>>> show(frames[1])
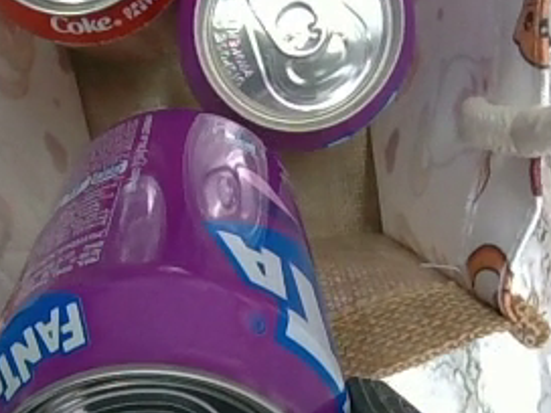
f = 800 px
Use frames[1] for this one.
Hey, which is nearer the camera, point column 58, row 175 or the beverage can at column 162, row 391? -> beverage can at column 162, row 391
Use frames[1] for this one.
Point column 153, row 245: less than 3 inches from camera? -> no
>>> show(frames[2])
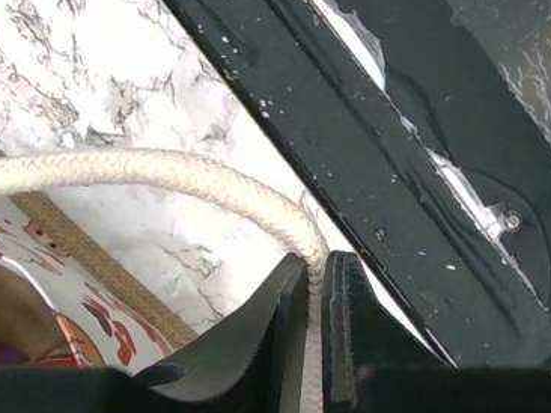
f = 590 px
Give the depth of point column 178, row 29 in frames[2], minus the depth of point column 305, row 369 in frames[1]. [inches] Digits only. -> 7.9
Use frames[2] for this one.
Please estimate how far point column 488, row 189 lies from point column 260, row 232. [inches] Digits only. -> 5.2
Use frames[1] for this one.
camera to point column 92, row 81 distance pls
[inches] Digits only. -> 12.7
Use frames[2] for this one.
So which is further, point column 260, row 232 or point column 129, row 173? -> point column 260, row 232
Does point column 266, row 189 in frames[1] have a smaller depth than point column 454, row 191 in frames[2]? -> yes
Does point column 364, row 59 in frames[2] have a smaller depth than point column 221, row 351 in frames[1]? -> no
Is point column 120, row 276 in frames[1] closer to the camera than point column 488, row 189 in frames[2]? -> yes
